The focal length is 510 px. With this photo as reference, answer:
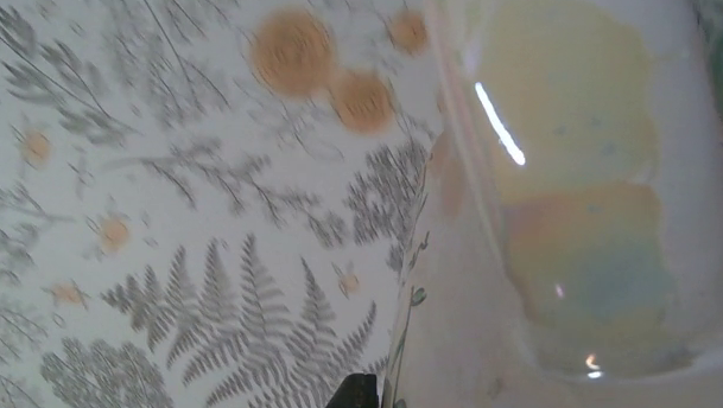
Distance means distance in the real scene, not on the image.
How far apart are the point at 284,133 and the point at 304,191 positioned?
0.099ft

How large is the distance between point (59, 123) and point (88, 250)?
0.217 feet

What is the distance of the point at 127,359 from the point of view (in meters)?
0.283

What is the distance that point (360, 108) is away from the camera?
25.0 cm

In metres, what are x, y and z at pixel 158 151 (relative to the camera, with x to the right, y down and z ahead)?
(-0.101, -0.026, 0.264)

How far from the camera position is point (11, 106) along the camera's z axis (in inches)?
10.61

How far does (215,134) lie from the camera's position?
26.0cm

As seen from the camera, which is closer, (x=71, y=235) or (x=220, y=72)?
(x=220, y=72)

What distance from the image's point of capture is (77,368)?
0.941 feet

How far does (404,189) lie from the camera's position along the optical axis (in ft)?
0.829

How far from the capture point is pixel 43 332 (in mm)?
286

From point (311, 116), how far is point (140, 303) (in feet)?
0.443

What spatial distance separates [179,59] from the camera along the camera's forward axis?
0.841 ft

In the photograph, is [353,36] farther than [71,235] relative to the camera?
No

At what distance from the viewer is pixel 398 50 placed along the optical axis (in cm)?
24.4

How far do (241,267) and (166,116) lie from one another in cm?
8.4

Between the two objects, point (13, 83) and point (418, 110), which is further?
point (13, 83)

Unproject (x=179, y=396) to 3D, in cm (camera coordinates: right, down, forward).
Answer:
(-9.9, 10.6, 28.3)

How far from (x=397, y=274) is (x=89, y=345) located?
0.172m

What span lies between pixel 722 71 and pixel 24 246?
35.4cm

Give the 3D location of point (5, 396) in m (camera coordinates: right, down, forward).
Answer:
(-0.198, 0.108, 0.295)
